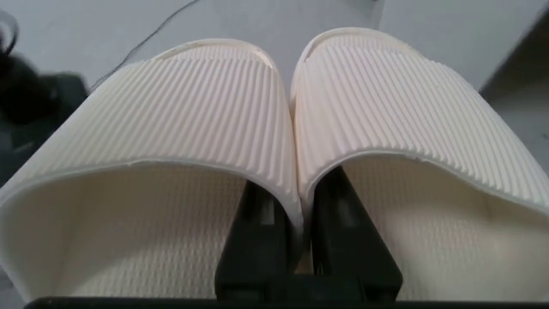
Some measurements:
- How much distance separates the camera from the spot at column 284, row 61 in meters? Answer in JSON.
- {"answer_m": 0.784}
- Camera distance of the spot at column 215, row 33 in meters? Answer in JSON.
- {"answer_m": 0.890}
- I'd like to know the distance between the spot at column 284, row 61 and the spot at column 242, row 35. [meters] Answer in JSON.
- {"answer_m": 0.182}
- distance camera the spot at column 242, row 35
[meters] Answer in JSON.
- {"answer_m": 0.861}
